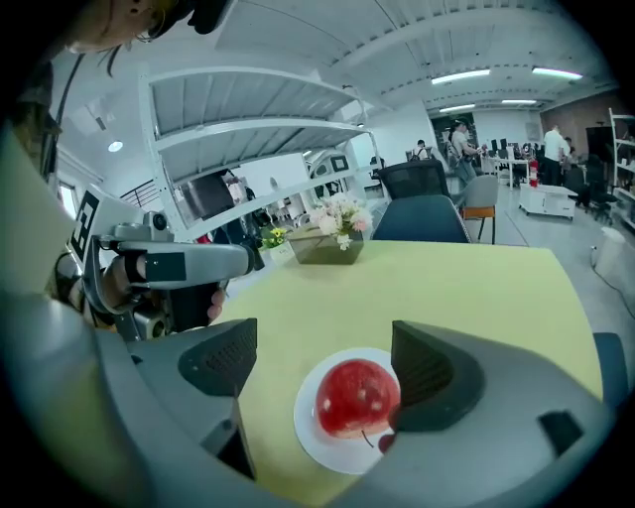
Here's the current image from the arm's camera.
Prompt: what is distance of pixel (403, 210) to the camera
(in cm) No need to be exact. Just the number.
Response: 65

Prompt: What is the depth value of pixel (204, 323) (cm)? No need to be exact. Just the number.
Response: 12

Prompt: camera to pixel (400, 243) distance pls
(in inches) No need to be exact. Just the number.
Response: 16

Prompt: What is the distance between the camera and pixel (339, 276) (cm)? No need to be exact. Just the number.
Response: 38

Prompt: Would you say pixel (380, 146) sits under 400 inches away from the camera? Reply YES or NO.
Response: YES.

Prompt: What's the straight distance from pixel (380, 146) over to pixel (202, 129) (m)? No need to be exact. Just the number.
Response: 5.50

